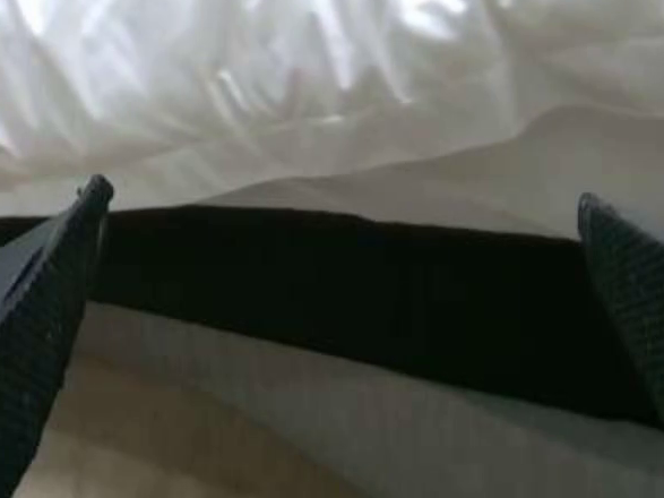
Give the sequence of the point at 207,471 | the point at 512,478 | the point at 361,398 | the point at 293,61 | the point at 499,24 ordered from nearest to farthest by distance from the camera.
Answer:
the point at 499,24, the point at 293,61, the point at 512,478, the point at 361,398, the point at 207,471

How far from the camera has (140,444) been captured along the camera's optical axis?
747 mm

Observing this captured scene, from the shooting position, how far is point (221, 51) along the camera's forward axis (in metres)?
0.431

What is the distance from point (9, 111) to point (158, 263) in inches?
7.34

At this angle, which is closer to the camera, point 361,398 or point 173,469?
point 361,398

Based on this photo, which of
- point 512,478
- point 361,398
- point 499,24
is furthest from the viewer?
point 361,398

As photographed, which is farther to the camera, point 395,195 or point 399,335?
point 399,335

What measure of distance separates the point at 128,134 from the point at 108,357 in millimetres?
472

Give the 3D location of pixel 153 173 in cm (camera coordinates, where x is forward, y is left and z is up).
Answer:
(48.6, 16.0, 5.0)

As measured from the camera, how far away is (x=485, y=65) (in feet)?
1.123

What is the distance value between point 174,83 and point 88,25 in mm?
98

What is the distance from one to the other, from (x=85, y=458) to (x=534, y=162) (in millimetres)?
634

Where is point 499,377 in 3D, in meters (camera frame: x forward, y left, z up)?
(0.498, -0.148, -0.085)

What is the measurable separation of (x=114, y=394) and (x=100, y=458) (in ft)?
0.344

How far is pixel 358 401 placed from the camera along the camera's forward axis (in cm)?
60.0

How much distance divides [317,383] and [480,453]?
0.619 ft

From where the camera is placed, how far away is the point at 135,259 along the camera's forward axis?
23.94 inches

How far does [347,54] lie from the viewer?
1.239 feet

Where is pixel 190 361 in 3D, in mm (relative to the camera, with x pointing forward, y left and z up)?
(774, 199, -119)

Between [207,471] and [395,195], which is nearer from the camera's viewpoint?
[395,195]

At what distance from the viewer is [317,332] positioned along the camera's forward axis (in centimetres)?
55.7

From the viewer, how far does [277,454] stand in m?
0.718

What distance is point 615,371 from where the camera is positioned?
455 mm
